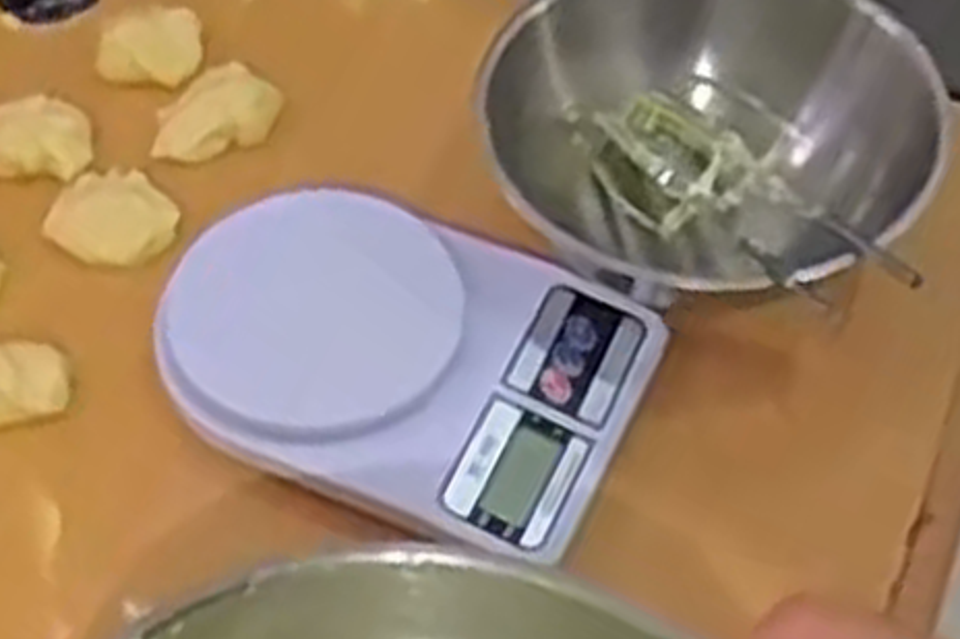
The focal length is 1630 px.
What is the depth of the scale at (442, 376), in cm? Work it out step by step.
Edges: (168, 275), (615, 455)
Real size ≈ 19.7 cm
Size in pixels = √((615 − 168)² + (455 − 275)²) = 482 px
Depth = focal length × real size ÷ size in pixels = 1630 × 19.7 ÷ 482 = 66.6 cm
